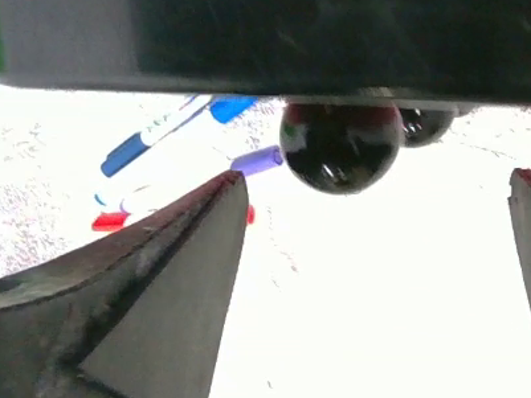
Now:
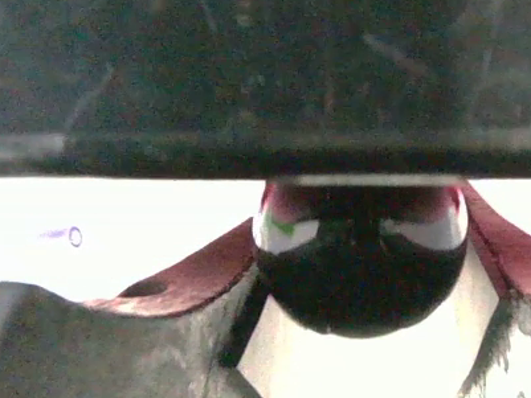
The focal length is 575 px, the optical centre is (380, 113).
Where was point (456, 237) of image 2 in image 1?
moved
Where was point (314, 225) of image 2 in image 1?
moved
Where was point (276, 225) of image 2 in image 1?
moved
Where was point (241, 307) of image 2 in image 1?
on the gripper
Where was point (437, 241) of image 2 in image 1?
moved
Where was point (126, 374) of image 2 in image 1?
on the gripper
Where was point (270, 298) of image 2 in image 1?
on the gripper
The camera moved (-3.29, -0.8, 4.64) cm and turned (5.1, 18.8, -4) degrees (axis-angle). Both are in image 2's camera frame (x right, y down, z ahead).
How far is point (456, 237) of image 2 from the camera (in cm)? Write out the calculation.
Match in image 1: it moved, so can't triangulate
Estimated depth ≈ 8.0 cm
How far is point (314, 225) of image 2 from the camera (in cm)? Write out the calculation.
Match in image 1: it moved, so can't triangulate
Estimated depth ≈ 7.7 cm
